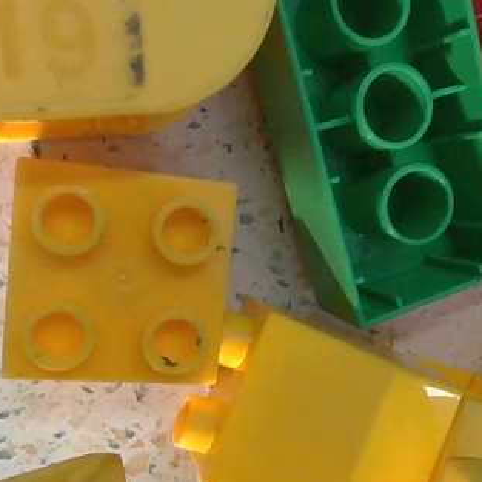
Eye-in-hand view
Query: Measuring each object's horizontal distance from the right edge of the image, which is closer, the upturned green brick @ column 396, row 116 or the yellow brick @ column 319, row 439?
Result: The upturned green brick
Query: If you counted objects on each side of the photo's vertical midline, which side's count, left or right, would leave out the upturned green brick @ column 396, row 116?
Result: Left
Query: Left or right: which direction should I push the yellow brick @ column 319, row 439 to close its gap with the photo's centre line?
Result: Left
Query: If the photo were read like a map with north at the top, which of the yellow brick @ column 319, row 439 or the flat yellow square would be further south?
Result: The yellow brick
